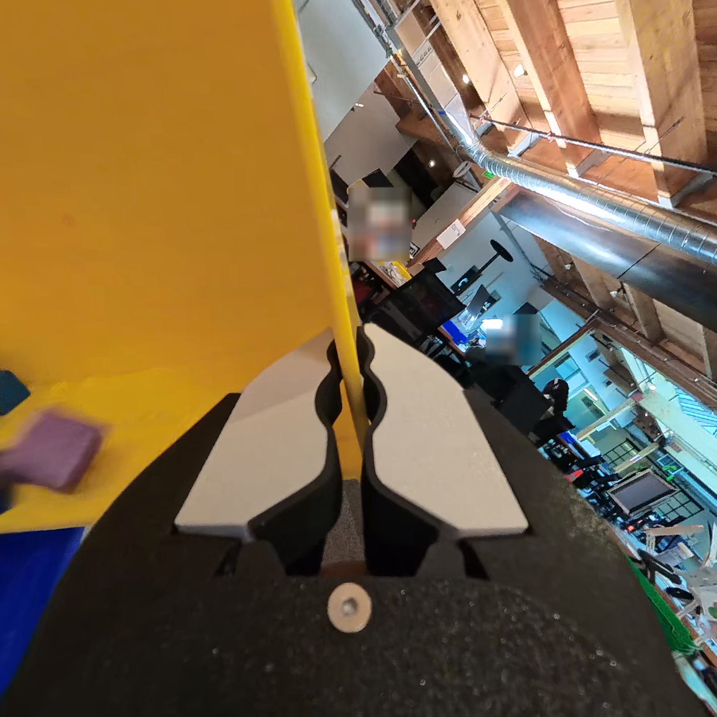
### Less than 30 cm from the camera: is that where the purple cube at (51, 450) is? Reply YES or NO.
YES

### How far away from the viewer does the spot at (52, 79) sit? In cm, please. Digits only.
14

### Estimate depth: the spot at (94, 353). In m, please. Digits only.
0.21

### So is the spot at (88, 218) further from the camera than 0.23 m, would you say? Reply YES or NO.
NO

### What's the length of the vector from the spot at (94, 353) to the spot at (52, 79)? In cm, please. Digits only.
13

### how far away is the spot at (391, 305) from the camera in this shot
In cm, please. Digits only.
272

